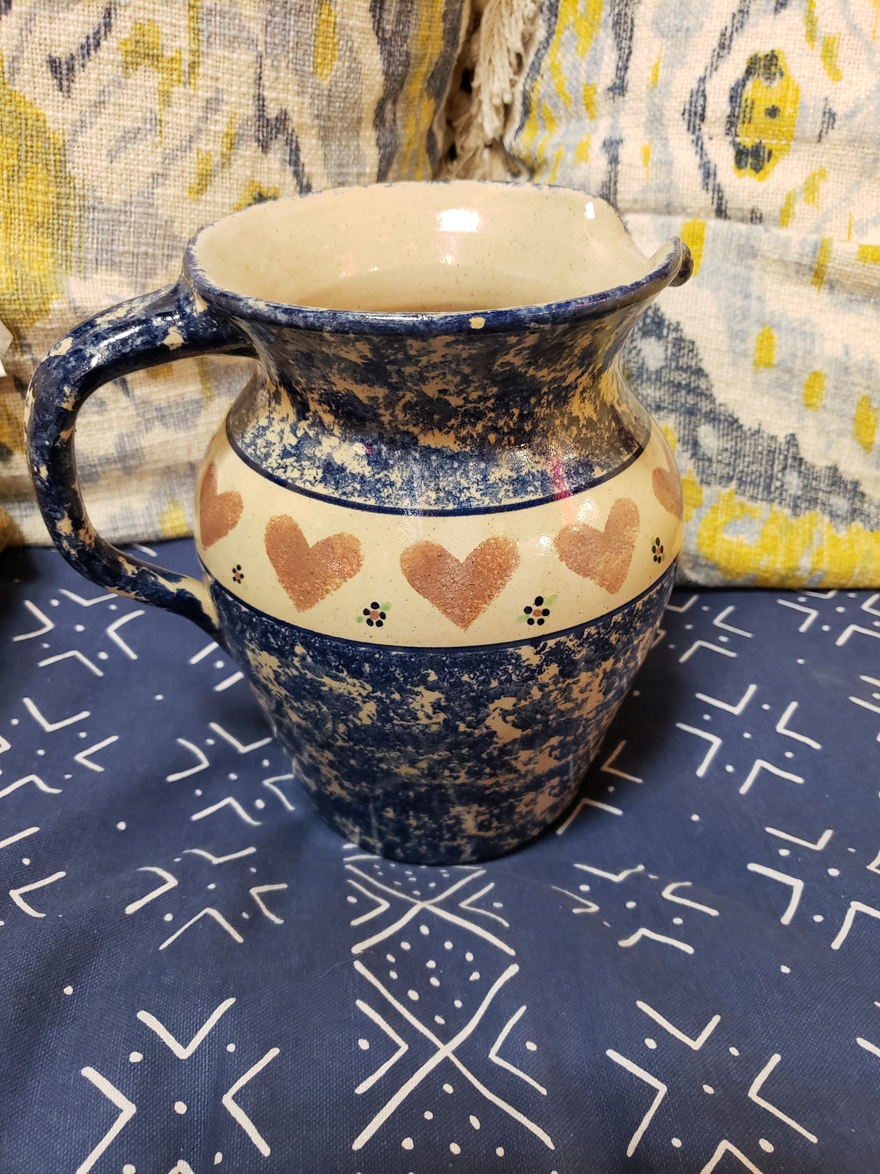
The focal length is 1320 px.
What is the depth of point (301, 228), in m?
0.48
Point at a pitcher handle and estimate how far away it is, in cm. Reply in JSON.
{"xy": [56, 431], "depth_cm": 42.7}
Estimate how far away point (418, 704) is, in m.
0.41
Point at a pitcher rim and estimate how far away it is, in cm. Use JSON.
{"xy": [436, 321], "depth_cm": 36.1}
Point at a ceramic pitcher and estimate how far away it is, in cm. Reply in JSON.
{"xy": [408, 492], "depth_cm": 39.8}
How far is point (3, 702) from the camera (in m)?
0.56
